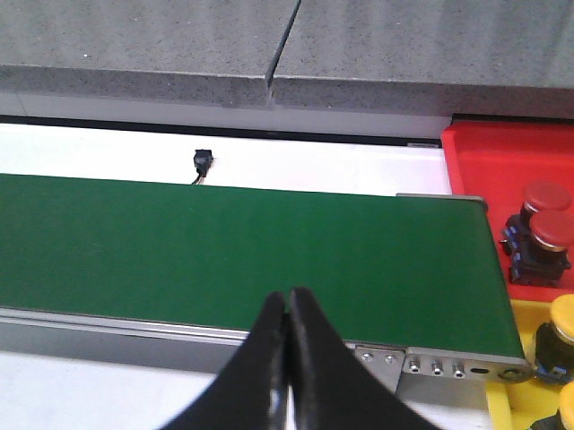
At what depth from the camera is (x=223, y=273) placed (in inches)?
13.60

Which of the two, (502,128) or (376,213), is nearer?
(376,213)

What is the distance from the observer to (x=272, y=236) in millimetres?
371

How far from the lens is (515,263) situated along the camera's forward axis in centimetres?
39.4

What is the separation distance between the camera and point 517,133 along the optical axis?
20.70 inches

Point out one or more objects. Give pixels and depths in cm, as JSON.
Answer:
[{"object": "yellow tray", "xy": [528, 327], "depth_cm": 36.7}, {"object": "red tray", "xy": [489, 156], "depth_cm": 53.9}]

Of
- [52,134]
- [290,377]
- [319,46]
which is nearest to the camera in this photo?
[290,377]

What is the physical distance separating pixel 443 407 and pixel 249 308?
0.542 feet

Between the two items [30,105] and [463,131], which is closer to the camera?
[463,131]

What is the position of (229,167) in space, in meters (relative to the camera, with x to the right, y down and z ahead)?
(-0.069, -0.047, 0.553)

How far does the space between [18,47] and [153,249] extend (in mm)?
430

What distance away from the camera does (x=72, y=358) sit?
37.7cm

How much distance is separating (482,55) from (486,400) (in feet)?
1.285

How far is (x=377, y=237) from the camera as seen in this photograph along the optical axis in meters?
0.365

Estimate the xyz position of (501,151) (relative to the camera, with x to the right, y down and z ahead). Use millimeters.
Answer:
(262, -64, 537)

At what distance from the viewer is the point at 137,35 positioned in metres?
0.621

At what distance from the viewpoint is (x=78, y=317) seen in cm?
32.7

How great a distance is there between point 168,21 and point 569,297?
0.604 meters
